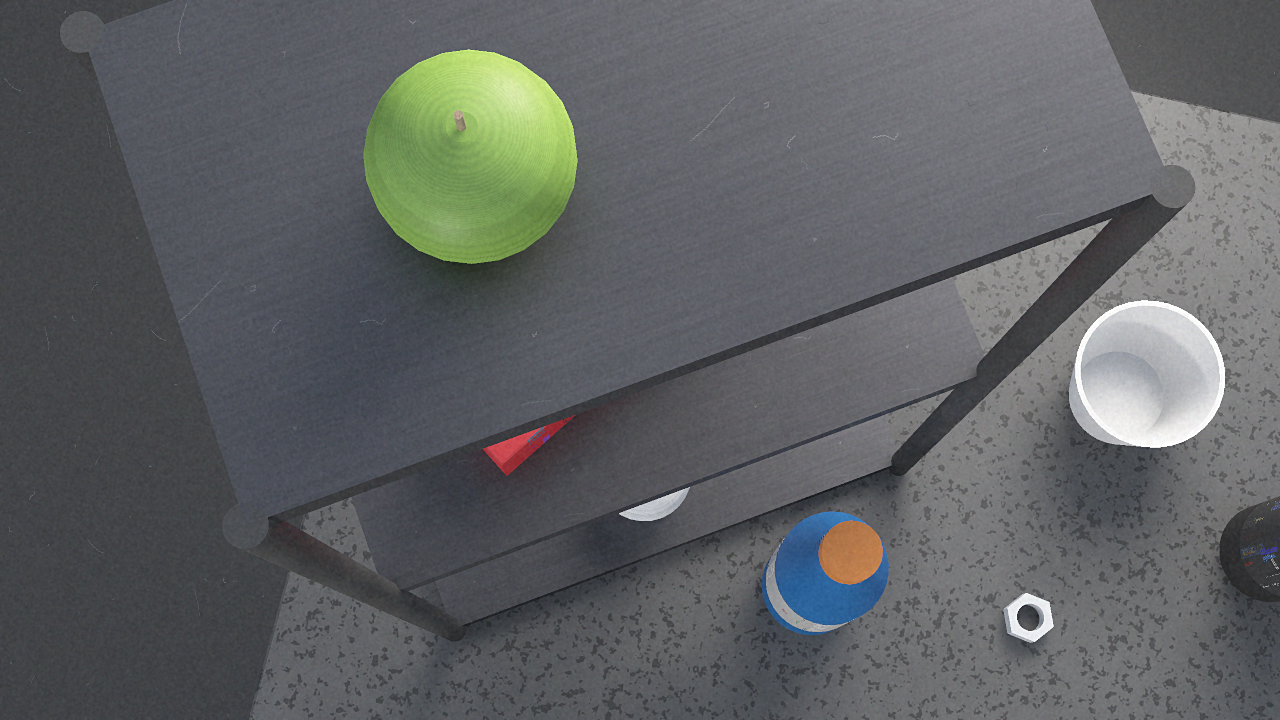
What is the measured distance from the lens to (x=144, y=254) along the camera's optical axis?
77.76 inches

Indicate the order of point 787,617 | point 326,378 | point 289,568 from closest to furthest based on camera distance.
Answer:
point 326,378 → point 289,568 → point 787,617

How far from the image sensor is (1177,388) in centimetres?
114.0

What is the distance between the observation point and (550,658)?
44.55 inches

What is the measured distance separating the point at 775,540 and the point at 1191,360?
27.3cm

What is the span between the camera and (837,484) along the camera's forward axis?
1135mm

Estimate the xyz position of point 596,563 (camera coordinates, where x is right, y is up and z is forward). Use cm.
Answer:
(-2.6, -12.3, 112.6)

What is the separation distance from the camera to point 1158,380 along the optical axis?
1160 mm

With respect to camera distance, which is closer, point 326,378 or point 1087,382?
point 326,378

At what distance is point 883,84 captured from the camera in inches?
22.16

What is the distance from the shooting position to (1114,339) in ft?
3.750

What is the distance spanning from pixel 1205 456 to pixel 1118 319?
0.116 m

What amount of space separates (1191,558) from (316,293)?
0.748 metres

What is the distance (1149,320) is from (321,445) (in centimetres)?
69.9

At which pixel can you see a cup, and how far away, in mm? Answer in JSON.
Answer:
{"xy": [1146, 376], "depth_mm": 1160}

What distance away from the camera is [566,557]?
3.696 feet

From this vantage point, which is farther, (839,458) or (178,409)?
(178,409)

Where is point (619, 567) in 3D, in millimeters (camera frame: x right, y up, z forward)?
(-12, -126, 1130)
